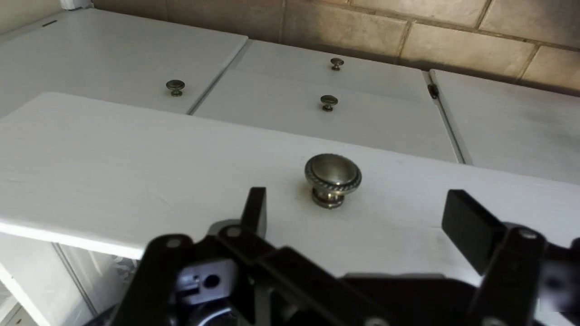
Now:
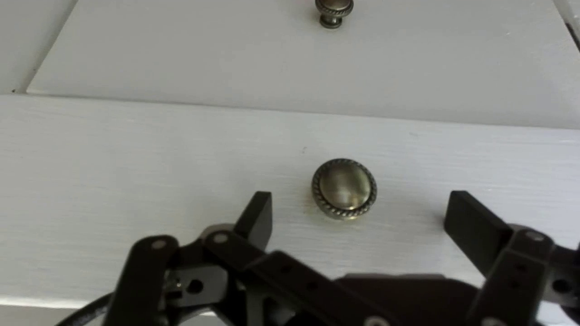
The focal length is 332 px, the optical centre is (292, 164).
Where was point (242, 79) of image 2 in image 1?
hidden
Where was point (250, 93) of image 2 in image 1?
hidden
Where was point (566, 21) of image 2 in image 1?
hidden
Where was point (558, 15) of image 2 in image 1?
hidden
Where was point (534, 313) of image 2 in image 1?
on the gripper
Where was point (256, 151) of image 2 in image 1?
hidden
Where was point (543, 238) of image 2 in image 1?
on the gripper
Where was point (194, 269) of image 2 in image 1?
on the gripper
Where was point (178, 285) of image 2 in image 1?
on the gripper
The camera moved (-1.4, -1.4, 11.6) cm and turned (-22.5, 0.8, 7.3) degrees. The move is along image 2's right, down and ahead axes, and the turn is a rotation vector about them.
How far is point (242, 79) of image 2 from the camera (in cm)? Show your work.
Match in image 1: hidden, so can't triangulate
Depth ≈ 22.6 cm
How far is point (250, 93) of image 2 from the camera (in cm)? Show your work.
Match in image 1: hidden, so can't triangulate
Depth ≈ 22.0 cm
